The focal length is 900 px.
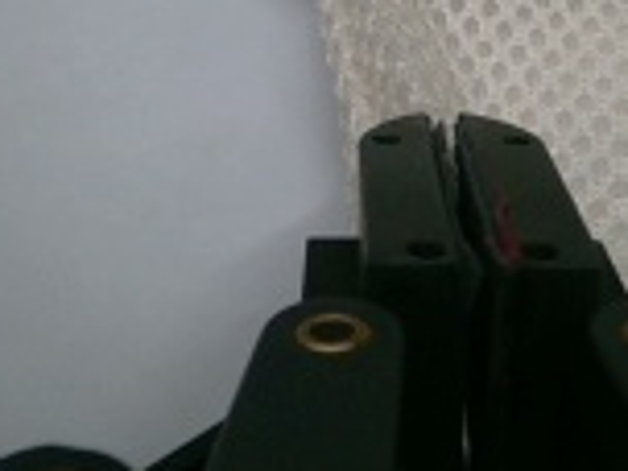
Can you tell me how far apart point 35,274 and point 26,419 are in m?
0.021

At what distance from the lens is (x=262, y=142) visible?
134 millimetres

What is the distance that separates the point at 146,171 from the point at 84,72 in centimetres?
2.4

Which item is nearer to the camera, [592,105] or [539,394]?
[539,394]

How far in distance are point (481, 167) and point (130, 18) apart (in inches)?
3.22

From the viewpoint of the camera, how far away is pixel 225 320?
0.122 m

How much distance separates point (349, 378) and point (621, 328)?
22 mm

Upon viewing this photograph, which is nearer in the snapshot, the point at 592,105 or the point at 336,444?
the point at 336,444

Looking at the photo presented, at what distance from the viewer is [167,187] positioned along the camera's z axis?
0.133 m

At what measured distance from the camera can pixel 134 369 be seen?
0.399ft

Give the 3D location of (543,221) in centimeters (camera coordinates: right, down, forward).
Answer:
(2.1, -0.1, 8.0)

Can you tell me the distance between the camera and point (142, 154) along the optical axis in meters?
0.137

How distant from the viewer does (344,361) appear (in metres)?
0.067

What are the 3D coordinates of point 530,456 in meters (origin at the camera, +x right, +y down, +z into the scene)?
(0.019, 0.019, 0.078)

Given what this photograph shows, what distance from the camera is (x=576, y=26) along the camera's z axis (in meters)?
0.115

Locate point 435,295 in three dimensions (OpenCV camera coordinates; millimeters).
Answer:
(10, 5, 75)

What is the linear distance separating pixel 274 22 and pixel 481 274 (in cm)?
7.7

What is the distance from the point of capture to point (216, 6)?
14.7 centimetres

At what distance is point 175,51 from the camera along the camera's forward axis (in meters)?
0.145

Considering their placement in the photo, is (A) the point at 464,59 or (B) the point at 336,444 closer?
(B) the point at 336,444
